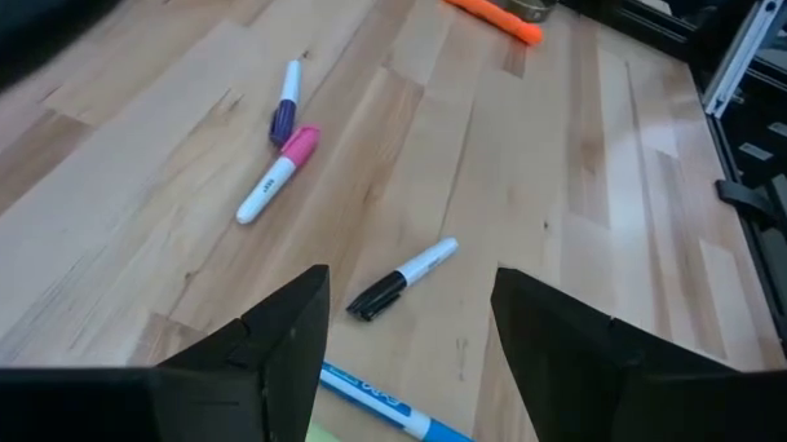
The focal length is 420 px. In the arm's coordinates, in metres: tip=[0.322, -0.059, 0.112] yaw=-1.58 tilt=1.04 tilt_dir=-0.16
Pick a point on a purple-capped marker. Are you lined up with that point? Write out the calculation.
Purple-capped marker: pixel (286, 113)
Spot straight below the gripper: (334, 405)
Gap right in the image ~ -0.049 m
Gap up in the image ~ 0.180 m
Image right, in the arm's axes = (cos(yaw), sin(yaw)) = (cos(-1.58), sin(-1.58)) = (-0.009, -1.000)
Image up, in the arm's axes = (-sin(yaw), cos(yaw)) = (1.000, -0.009)
Move = gap right * image right + gap up * image up = -0.049 * (-0.009, -1.000) + 0.180 * (1.000, -0.009) = (0.180, 0.047) m
Target = tip + move = (0.322, -0.059) + (0.180, 0.047) = (0.502, -0.012) m
Distance to move = sqrt(0.180**2 + 0.047**2) = 0.186 m
Lined up (within 0.02 m)? 0.186 >= 0.02, so no
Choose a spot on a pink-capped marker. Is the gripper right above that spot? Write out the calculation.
Pink-capped marker: pixel (300, 146)
Spot straight below the gripper: (334, 405)
Gap right in the image ~ -0.035 m
Gap up in the image ~ 0.151 m
Image right, in the arm's axes = (cos(yaw), sin(yaw)) = (cos(-1.58), sin(-1.58)) = (-0.009, -1.000)
Image up, in the arm's axes = (-sin(yaw), cos(yaw)) = (1.000, -0.009)
Move = gap right * image right + gap up * image up = -0.035 * (-0.009, -1.000) + 0.151 * (1.000, -0.009) = (0.151, 0.034) m
Target = tip + move = (0.322, -0.059) + (0.151, 0.034) = (0.473, -0.025) m
Distance to move = sqrt(0.151**2 + 0.034**2) = 0.155 m
Lined up (within 0.02 m)? 0.155 >= 0.02, so no
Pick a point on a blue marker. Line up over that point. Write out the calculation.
Blue marker: pixel (357, 390)
Spot straight below the gripper: (334, 405)
Gap right in the image ~ 0.010 m
Gap up in the image ~ 0.005 m
Image right, in the arm's axes = (cos(yaw), sin(yaw)) = (cos(-1.58), sin(-1.58)) = (-0.009, -1.000)
Image up, in the arm's axes = (-sin(yaw), cos(yaw)) = (1.000, -0.009)
Move = gap right * image right + gap up * image up = 0.010 * (-0.009, -1.000) + 0.005 * (1.000, -0.009) = (0.005, -0.010) m
Target = tip + move = (0.322, -0.059) + (0.005, -0.010) = (0.327, -0.069) m
Distance to move = sqrt(0.005**2 + (-0.010)**2) = 0.011 m
Lined up before the move (within 0.02 m)? 0.011 < 0.02, so yes
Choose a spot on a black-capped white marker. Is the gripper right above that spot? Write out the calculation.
Black-capped white marker: pixel (380, 295)
Spot straight below the gripper: (334, 405)
Gap right in the image ~ 0.020 m
Gap up in the image ~ 0.055 m
Image right, in the arm's axes = (cos(yaw), sin(yaw)) = (cos(-1.58), sin(-1.58)) = (-0.009, -1.000)
Image up, in the arm's axes = (-sin(yaw), cos(yaw)) = (1.000, -0.009)
Move = gap right * image right + gap up * image up = 0.020 * (-0.009, -1.000) + 0.055 * (1.000, -0.009) = (0.055, -0.020) m
Target = tip + move = (0.322, -0.059) + (0.055, -0.020) = (0.377, -0.079) m
Distance to move = sqrt(0.055**2 + (-0.020)**2) = 0.059 m
Lined up (within 0.02 m)? 0.059 >= 0.02, so no
